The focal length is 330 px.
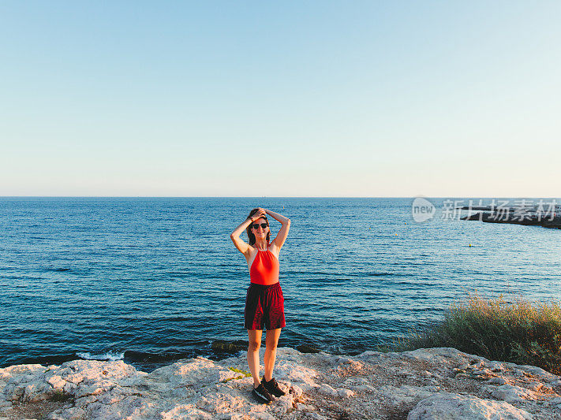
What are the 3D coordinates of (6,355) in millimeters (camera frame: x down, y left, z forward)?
(5763, 10783, 12799)

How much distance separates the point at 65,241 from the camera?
41.9 m

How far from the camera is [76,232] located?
5162cm

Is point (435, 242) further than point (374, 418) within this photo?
Yes

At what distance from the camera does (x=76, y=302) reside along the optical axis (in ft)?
61.7

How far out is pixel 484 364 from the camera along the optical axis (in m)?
7.69

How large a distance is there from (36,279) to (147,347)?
51.2ft

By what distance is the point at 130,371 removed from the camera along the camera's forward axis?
22.8ft

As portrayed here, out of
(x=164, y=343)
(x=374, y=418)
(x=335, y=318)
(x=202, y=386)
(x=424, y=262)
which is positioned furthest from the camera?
(x=424, y=262)

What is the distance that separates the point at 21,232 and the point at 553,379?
63.0 m

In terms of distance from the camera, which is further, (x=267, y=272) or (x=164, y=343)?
(x=164, y=343)

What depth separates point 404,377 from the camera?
7.12m

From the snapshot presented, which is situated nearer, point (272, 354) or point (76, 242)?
point (272, 354)

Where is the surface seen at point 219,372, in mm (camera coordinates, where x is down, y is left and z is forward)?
(3175, 1187, 6450)

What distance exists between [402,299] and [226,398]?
17344 millimetres

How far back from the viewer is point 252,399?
5.24 metres

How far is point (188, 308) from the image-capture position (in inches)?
706

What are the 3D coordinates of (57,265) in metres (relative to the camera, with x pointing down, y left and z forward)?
(4.79, 18.90, 27.73)

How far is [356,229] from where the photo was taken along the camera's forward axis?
6194 centimetres

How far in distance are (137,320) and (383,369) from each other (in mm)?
12934

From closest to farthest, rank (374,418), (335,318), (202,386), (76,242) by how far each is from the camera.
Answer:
(374,418)
(202,386)
(335,318)
(76,242)

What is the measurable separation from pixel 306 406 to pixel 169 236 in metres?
47.4

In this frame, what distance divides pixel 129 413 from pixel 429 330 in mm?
11519
